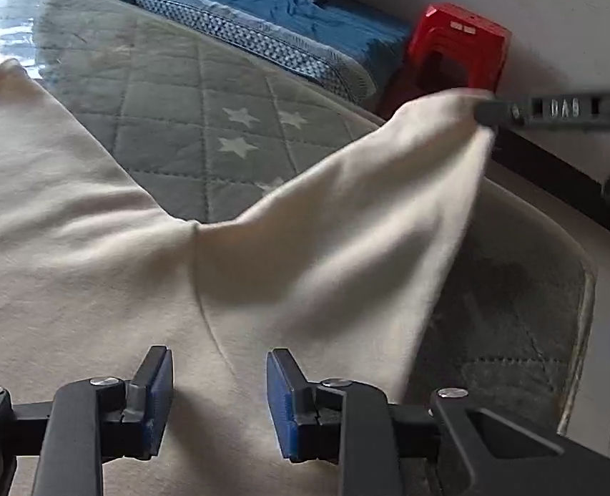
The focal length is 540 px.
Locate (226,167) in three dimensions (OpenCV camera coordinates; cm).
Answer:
(-4.1, -4.3, 27.7)

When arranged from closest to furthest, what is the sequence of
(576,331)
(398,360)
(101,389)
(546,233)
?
(101,389) → (398,360) → (576,331) → (546,233)

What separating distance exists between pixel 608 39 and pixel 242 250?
1875 millimetres

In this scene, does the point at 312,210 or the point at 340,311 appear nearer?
the point at 340,311

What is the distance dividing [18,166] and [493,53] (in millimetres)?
1620

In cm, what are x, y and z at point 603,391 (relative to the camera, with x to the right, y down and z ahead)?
(82.8, 38.6, 125.4)

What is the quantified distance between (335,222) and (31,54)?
0.263 m

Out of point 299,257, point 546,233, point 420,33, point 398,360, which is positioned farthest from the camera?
point 420,33

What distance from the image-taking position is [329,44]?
1.441 m

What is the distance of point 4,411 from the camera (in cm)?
8.1

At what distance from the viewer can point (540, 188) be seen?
194.7cm

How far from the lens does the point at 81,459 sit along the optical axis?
0.233ft

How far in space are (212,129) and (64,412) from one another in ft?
0.792

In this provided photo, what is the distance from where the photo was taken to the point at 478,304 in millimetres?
247

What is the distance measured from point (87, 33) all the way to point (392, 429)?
39.8 centimetres

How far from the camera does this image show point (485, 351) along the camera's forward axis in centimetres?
22.4

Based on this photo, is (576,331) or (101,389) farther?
(576,331)

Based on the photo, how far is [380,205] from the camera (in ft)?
0.798

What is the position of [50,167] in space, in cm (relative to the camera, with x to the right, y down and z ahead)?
(-12.2, -3.9, 23.5)

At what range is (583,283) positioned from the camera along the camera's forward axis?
0.287 m

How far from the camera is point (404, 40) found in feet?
5.445

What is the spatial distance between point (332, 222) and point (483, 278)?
9.1 centimetres

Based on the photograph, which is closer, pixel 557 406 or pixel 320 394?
pixel 320 394
